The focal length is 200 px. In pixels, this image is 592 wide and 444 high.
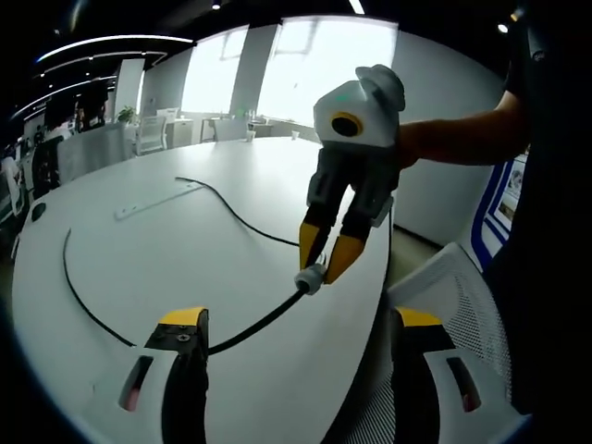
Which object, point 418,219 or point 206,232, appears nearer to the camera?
point 206,232

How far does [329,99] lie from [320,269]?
148mm

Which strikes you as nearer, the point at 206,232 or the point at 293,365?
the point at 293,365

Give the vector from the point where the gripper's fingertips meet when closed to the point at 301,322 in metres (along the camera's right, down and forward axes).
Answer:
(-0.001, 0.086, 0.145)

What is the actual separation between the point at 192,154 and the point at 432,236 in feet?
8.752

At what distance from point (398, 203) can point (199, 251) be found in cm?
241.9

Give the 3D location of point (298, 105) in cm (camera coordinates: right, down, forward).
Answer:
(-1.2, -166.9, 242.1)

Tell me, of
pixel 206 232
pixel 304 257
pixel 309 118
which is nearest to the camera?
pixel 304 257

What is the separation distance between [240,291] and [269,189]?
1.405ft

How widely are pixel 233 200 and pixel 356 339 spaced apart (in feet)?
1.514

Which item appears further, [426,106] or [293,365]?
[426,106]

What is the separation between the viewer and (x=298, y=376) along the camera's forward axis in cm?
18.7

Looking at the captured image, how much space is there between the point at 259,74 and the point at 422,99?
2402 millimetres

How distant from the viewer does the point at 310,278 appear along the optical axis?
16.0cm

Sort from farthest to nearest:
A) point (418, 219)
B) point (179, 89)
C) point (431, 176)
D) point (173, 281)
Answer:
point (179, 89) → point (418, 219) → point (431, 176) → point (173, 281)

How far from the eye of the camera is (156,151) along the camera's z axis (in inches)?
89.75

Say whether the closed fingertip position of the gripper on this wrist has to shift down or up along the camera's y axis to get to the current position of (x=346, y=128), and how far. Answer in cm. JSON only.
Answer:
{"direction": "up", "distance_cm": 13.8}

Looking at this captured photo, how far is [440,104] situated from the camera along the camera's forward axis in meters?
1.439

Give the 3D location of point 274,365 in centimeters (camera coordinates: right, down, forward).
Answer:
(-3.1, 17.6, 19.4)

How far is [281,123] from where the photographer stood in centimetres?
259.2

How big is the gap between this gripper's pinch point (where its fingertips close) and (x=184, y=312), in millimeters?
74

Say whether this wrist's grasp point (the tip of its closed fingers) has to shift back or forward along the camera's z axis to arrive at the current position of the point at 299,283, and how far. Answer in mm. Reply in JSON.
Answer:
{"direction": "forward", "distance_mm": 47}

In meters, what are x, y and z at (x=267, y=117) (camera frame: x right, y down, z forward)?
(-0.487, -1.652, 2.691)

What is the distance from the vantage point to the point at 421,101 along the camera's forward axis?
61.38 inches

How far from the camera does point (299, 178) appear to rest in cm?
80.3

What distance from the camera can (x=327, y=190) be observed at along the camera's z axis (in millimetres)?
188

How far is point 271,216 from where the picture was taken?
1.634 ft
